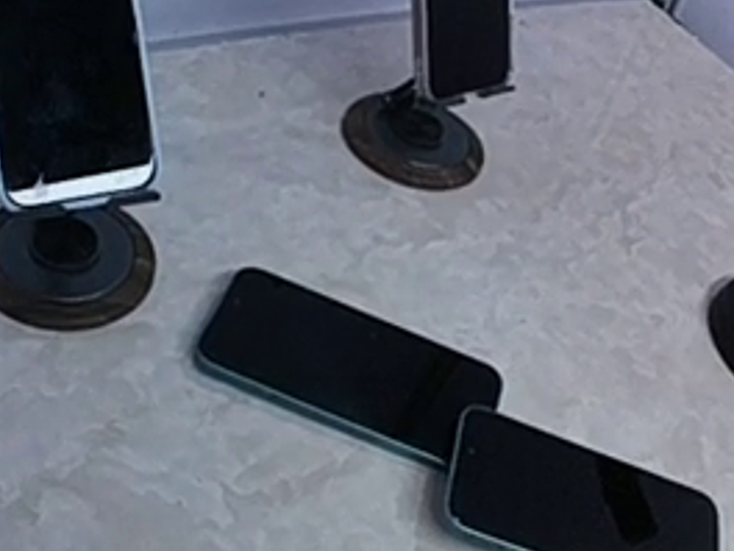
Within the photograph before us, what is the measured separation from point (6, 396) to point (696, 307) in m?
0.410

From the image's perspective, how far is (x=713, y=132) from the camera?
0.763 m

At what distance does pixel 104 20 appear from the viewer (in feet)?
1.353

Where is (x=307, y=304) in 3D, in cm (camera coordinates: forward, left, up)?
(49.3, 3.0, -1.5)

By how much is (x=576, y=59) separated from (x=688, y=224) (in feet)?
0.647

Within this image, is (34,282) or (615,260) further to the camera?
(615,260)

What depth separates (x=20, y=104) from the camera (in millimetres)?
399

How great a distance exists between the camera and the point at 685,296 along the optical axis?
1.969ft

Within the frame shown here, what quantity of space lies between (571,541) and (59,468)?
0.227m

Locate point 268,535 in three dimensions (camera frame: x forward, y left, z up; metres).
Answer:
(0.403, 0.041, -0.110)

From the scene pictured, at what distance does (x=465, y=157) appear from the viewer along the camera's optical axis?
24.58 inches

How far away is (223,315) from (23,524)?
0.145 meters

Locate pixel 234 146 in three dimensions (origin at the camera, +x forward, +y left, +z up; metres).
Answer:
(0.584, 0.079, 0.078)

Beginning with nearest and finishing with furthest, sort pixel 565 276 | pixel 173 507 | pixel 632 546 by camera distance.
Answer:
pixel 173 507 < pixel 632 546 < pixel 565 276

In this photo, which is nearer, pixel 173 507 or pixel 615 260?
pixel 173 507

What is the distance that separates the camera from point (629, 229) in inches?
24.86

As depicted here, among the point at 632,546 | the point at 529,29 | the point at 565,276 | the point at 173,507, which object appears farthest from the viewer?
the point at 529,29

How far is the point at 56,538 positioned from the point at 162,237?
18.8cm

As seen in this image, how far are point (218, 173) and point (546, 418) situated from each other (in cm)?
23.0

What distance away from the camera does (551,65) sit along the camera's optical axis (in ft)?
2.515

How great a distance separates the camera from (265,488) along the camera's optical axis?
16.53 inches

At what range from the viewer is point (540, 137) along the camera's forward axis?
2.242ft

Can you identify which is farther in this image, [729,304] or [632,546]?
[729,304]
